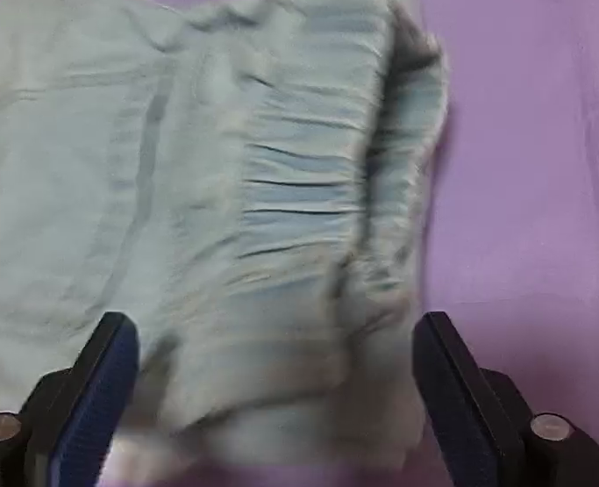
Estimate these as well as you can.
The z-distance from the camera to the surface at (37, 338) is 16.8 cm.
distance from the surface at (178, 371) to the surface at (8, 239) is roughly 9.0 cm
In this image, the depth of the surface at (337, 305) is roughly 14.4 cm.
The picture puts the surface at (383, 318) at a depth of 14.6 cm.
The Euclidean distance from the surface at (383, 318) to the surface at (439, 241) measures 3.7 cm.
